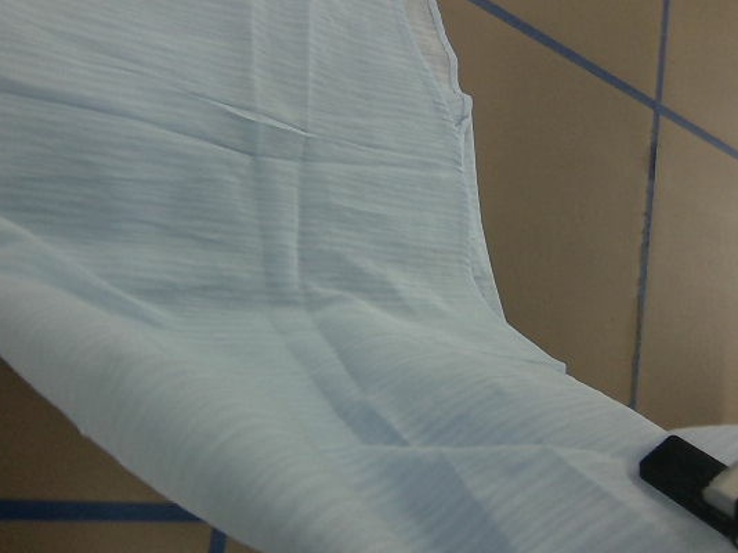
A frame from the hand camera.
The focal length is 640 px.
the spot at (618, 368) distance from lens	608 millimetres
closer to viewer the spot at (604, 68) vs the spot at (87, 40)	the spot at (87, 40)
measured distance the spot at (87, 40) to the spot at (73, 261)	121 millimetres
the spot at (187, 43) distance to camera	374 millimetres
